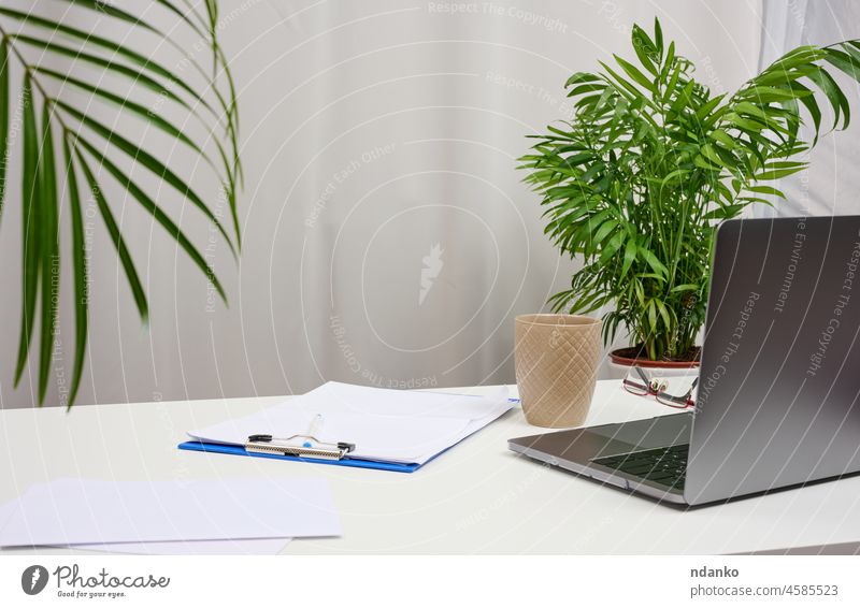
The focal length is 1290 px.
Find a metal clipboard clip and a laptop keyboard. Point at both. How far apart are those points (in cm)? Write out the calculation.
Metal clipboard clip: pixel (300, 445), depth ≈ 119.1 cm
Laptop keyboard: pixel (653, 464), depth ≈ 111.8 cm
Gap across the image ≈ 31.3 cm
Depth gap = 119.1 − 111.8 = 7.3 cm
Distance = √(gap across the image² + depth gap²) = √(31.3² + 7.3²) = 32.1 cm
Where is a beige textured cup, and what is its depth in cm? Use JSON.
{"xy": [556, 367], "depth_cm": 127.5}
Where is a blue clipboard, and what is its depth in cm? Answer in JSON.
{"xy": [318, 460], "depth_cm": 118.3}
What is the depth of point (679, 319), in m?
1.941
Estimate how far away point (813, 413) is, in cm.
110.2
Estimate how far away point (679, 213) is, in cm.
192.3
